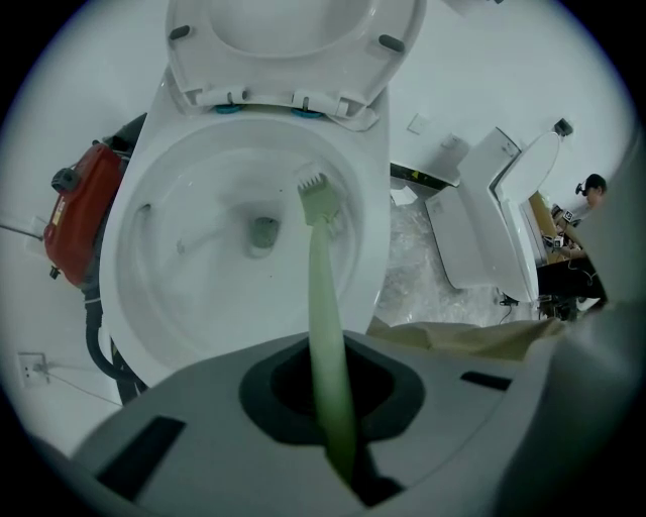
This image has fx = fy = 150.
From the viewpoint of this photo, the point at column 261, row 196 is 12 inches away.
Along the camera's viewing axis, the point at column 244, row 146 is 8 inches out.
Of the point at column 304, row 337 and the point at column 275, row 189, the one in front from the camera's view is the point at column 304, row 337.
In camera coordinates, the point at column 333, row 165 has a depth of 8 inches.
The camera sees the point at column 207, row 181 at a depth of 8 inches.
